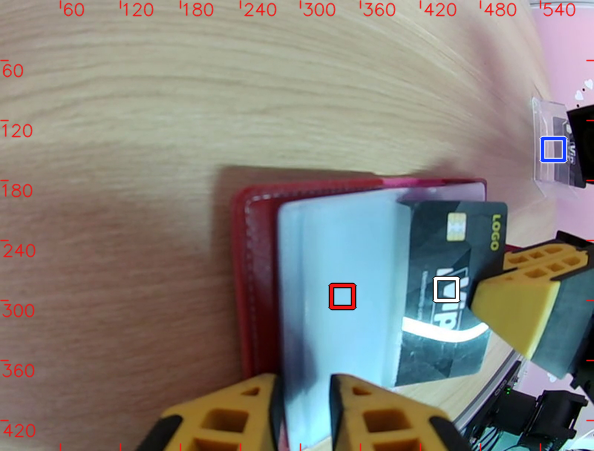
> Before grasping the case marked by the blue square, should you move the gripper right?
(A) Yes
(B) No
A
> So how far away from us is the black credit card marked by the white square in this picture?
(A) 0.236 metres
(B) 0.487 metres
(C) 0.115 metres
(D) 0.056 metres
C
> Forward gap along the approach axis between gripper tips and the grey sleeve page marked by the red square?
0.017 metres
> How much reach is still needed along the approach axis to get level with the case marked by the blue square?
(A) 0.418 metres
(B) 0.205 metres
B
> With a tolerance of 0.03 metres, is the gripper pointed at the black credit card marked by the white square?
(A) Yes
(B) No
B
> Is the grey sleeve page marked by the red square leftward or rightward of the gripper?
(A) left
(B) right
B
